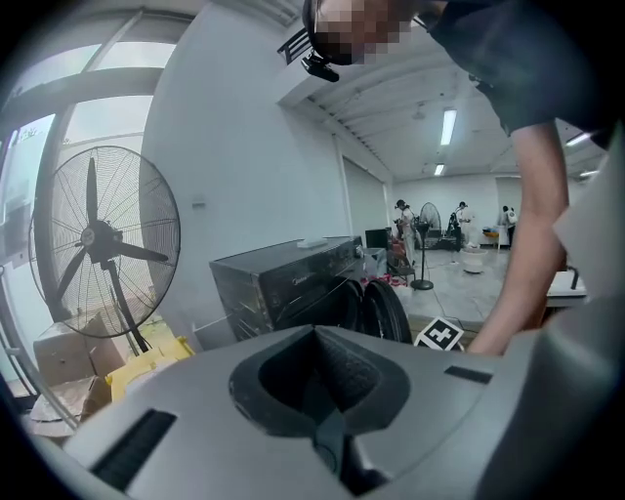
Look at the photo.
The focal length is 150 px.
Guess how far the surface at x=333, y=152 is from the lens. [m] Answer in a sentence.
The camera is separated from the surface at x=333, y=152 by 2.14 meters.

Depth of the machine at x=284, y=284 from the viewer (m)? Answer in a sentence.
From the viewpoint of this photo, the machine at x=284, y=284 is 0.36 meters away.

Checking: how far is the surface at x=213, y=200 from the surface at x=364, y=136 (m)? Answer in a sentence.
The segment joining the surface at x=213, y=200 and the surface at x=364, y=136 has a length of 3.17 meters.

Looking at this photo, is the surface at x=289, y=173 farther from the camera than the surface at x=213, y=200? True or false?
true

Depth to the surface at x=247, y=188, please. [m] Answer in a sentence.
In camera coordinates, the surface at x=247, y=188 has a depth of 1.10 meters.

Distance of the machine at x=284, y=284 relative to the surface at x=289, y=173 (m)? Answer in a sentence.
The surface at x=289, y=173 and the machine at x=284, y=284 sit about 1.43 meters from each other.

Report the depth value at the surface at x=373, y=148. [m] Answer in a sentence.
Along the camera's viewing axis, the surface at x=373, y=148 is 3.06 meters out.

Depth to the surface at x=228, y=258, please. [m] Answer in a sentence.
In camera coordinates, the surface at x=228, y=258 has a depth of 0.65 meters.

